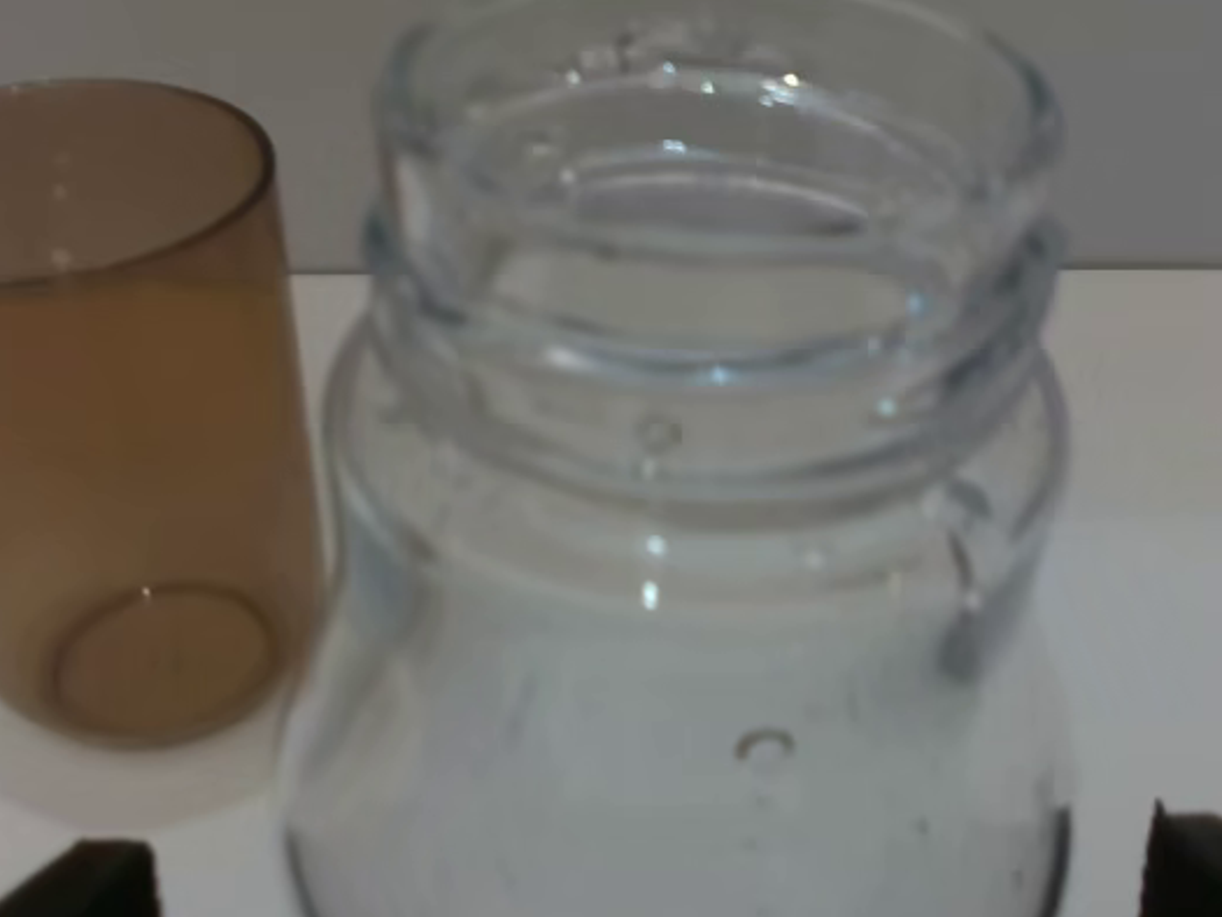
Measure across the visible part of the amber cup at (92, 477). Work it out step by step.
Physical size ≈ 11.2 cm
Endpoints: (45, 85), (125, 741)
Size in the image = √((125 − 45)² + (741 − 85)²) = 661 px
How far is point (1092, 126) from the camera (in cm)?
35.8
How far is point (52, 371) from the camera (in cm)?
20.0
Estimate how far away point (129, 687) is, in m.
0.25
